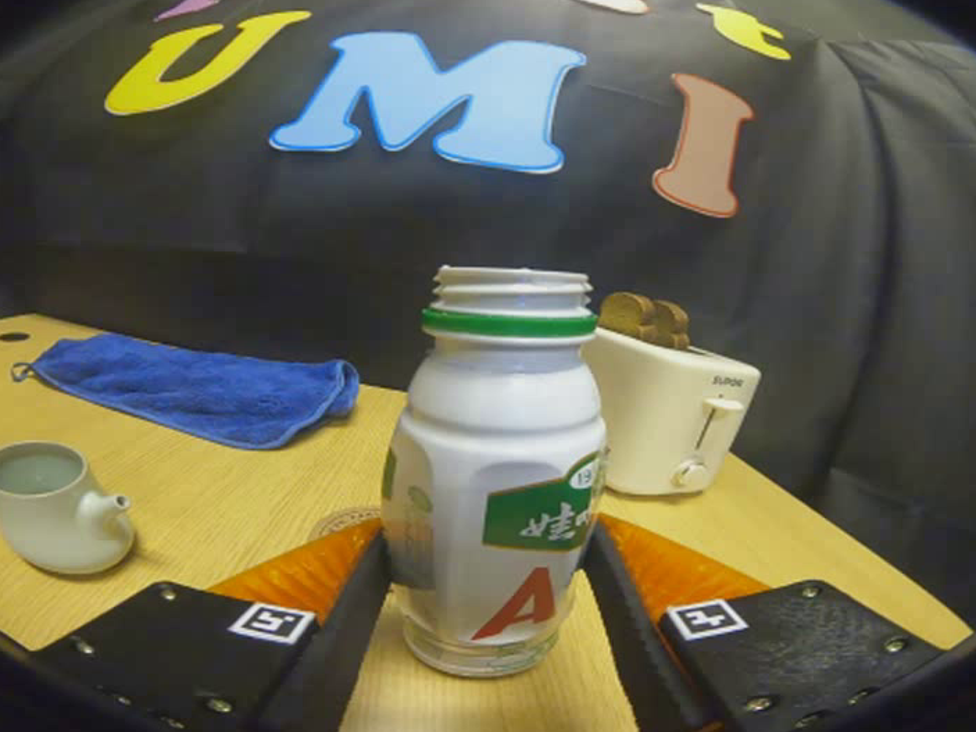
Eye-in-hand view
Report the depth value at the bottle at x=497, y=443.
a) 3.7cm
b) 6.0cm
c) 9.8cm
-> c) 9.8cm
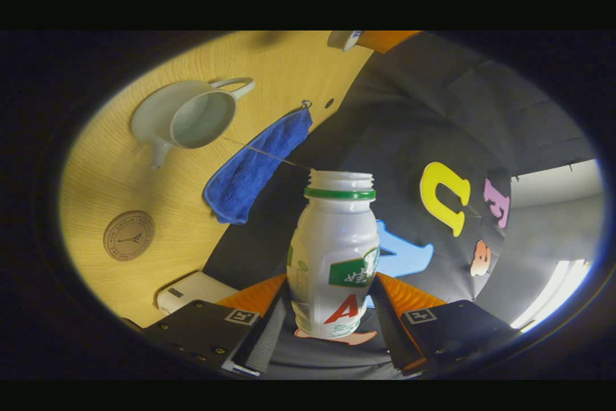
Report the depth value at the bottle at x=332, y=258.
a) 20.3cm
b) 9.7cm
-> b) 9.7cm
